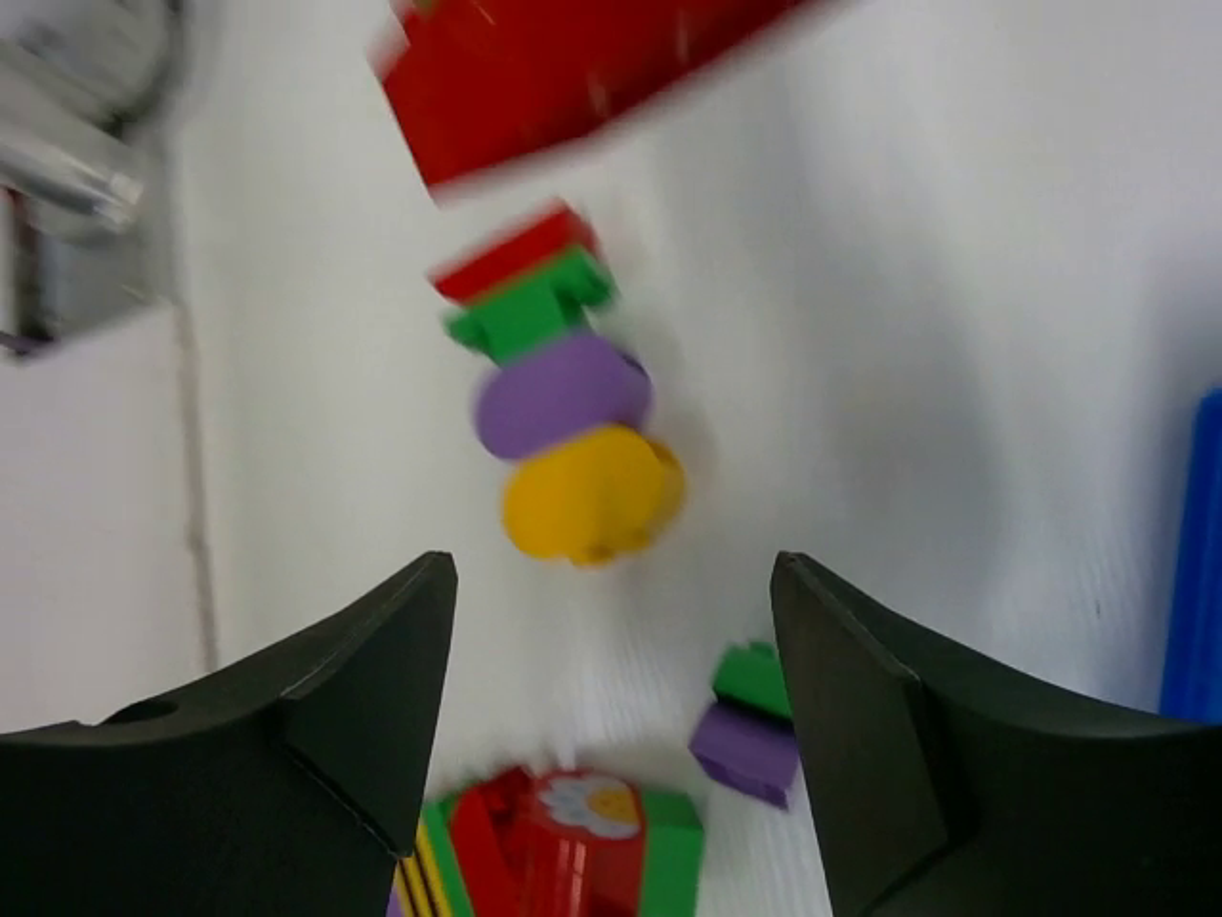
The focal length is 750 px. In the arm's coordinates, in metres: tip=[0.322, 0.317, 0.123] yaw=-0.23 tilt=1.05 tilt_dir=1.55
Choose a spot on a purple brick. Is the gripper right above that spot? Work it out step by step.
Purple brick: pixel (745, 753)
Going straight down, the gripper lands at: (741, 579)
Gap right in the image ~ 0.009 m
Gap up in the image ~ -0.050 m
Image right, in the arm's axes = (cos(yaw), sin(yaw)) = (cos(-0.23), sin(-0.23)) = (0.974, -0.228)
Image up, in the arm's axes = (-sin(yaw), cos(yaw)) = (0.228, 0.974)
Move = gap right * image right + gap up * image up = 0.009 * (0.974, -0.228) + (-0.050) * (0.228, 0.974) = (-0.003, -0.051) m
Goal = tip + move = (0.322, 0.317) + (-0.003, -0.051) = (0.319, 0.266) m
Distance to move = sqrt((-0.003)**2 + (-0.051)**2) = 0.051 m
Lined up (within 0.02 m)? 0.051 >= 0.02, so no
